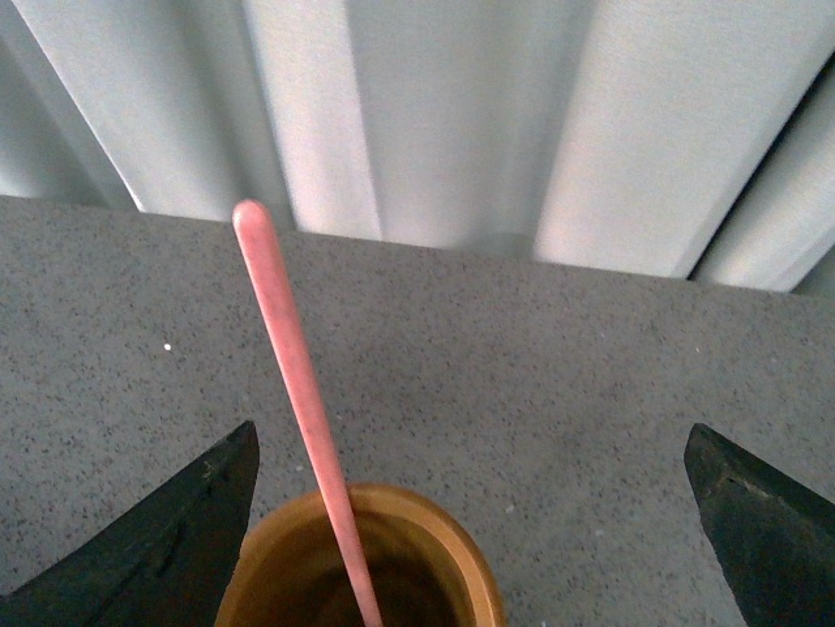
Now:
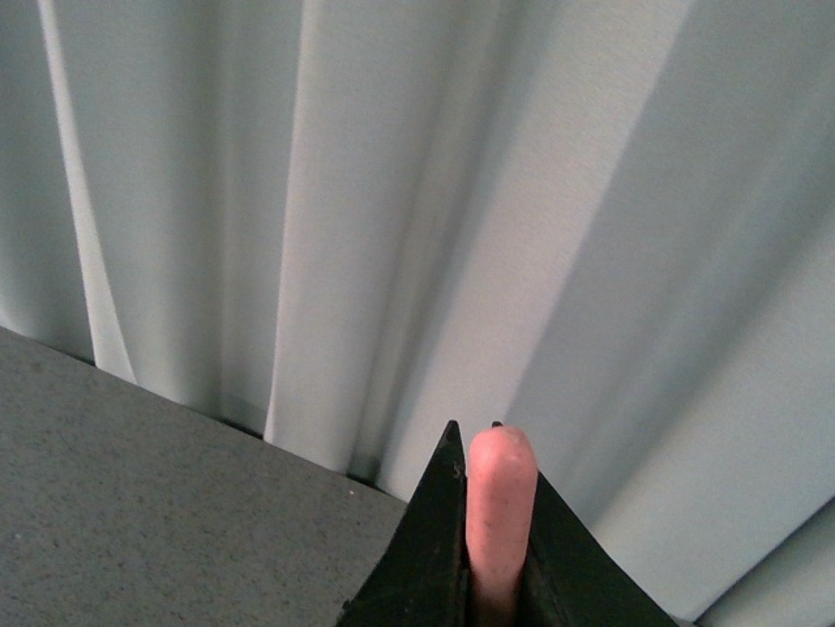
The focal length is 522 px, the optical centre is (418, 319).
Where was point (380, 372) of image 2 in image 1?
[212, 66]
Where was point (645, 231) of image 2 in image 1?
out of view
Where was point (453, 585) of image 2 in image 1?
on the gripper
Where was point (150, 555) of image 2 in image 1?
[18, 351]
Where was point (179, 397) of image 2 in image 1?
[29, 194]
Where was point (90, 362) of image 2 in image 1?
out of view
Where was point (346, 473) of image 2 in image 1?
hidden
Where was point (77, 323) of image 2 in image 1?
out of view
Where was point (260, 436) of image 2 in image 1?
[137, 212]
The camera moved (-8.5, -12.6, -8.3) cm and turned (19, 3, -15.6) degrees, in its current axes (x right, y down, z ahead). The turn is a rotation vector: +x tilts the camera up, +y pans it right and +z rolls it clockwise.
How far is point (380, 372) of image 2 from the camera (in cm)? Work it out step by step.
Match in image 1: (212, 66)
Lens distortion: small
With the camera's turn undone = (212, 66) rotated by (-19, -3, 15.6) degrees = (252, 208)
Disparity in y = 208 - 372 = -164 px
Pixels from centre = 208 - 319 = -111 px
Depth = (focal length * move down - pixels from centre * move ahead) / disparity = (522 * (-12.6) - (-111) * (-8.3)) / (-164) = (-6577.2 - 921.3) / (-164) = -7498.5 / (-164) = 45.7 cm
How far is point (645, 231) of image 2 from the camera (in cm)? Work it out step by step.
Match in image 1: out of view, so can't triangulate
Depth ~ 28.0 cm
